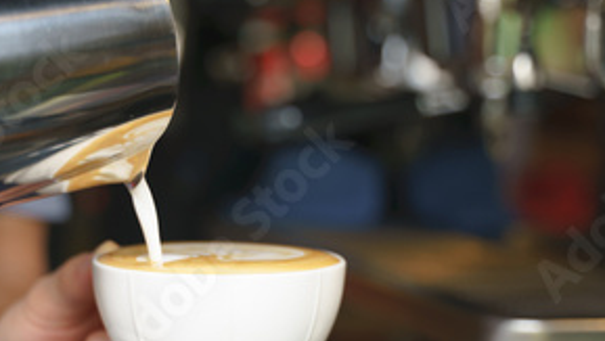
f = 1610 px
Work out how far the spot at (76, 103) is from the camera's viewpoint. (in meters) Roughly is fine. 0.56
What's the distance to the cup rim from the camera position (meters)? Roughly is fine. 0.58
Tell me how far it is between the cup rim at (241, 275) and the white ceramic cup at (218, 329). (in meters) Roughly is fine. 0.02
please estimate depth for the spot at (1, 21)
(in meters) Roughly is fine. 0.54
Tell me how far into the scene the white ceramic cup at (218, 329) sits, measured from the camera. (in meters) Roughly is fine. 0.58
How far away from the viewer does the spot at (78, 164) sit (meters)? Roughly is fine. 0.58
